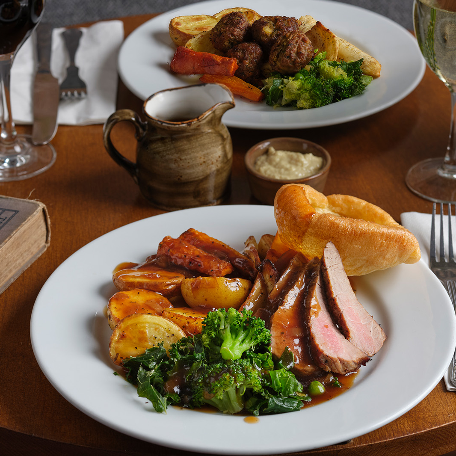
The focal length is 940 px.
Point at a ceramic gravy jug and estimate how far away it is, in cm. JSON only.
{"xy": [180, 146], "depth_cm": 75.6}
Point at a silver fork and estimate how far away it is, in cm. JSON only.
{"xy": [451, 283], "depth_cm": 69.3}
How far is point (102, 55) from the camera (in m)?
1.027
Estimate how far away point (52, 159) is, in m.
0.869
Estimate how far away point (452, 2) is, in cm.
71.7
